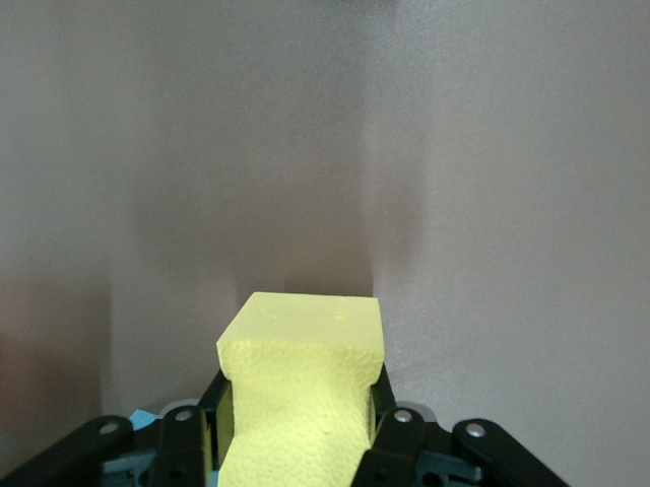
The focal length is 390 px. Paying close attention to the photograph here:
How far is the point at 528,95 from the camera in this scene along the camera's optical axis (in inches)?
7.22

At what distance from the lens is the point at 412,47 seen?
7.21 inches

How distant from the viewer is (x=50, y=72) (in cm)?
19.4

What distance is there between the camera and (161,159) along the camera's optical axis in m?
0.20

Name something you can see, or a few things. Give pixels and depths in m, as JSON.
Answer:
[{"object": "yellow foam cube", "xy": [301, 391], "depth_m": 0.135}]

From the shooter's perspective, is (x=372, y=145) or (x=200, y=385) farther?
(x=200, y=385)

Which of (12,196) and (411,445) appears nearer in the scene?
(411,445)

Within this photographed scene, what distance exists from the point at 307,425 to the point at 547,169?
159mm

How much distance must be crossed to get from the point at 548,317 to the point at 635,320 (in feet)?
0.14

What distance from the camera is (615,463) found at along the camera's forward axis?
0.684ft

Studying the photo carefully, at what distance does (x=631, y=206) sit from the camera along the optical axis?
0.19 m

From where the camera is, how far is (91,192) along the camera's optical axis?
20.2 centimetres

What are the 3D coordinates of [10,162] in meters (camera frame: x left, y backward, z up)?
(0.165, -0.203, 0.044)

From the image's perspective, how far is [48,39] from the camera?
0.629ft

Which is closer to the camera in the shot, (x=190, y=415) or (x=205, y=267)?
(x=190, y=415)

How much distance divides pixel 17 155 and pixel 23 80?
0.04 m

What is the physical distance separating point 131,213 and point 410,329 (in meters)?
0.16

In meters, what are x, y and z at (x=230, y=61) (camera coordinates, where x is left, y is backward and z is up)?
(0.047, -0.189, 0.090)
